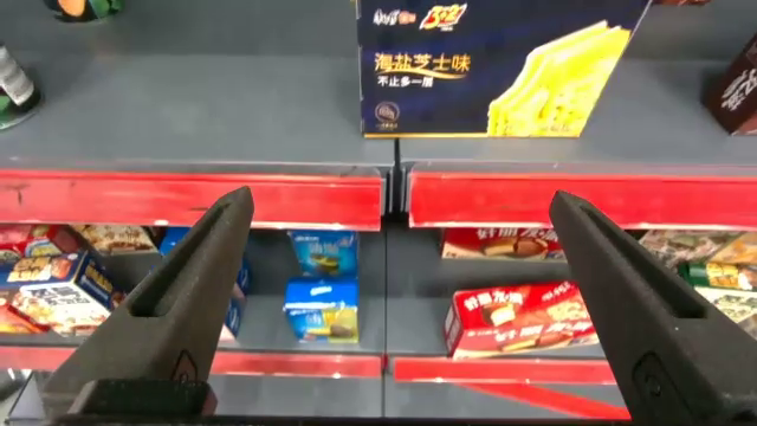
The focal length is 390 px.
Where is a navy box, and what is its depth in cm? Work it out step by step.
Pixel: (497, 65)
Opposite edges: (358, 69), (613, 69)
Size in the image = 613 - 358 = 255 px
Physical size ~ 15.5 cm
Depth = focal length * physical size / size in the image = 390 * 15.5 / 255 = 23.7 cm
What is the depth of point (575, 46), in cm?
22.1
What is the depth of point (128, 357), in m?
0.066
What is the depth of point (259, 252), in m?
0.703
